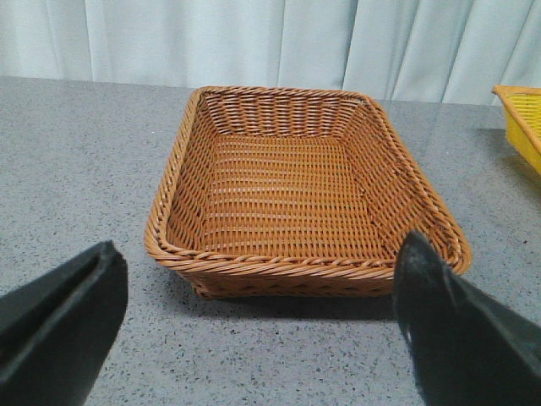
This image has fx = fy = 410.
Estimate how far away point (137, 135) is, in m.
0.56
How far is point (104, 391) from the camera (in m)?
0.27
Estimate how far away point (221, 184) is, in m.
0.46
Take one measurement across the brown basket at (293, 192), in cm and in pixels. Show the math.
True size ≈ 24.3 cm
Edge pixels: (157, 192), (434, 192)
Apparent size = 434 − 157 = 277 px
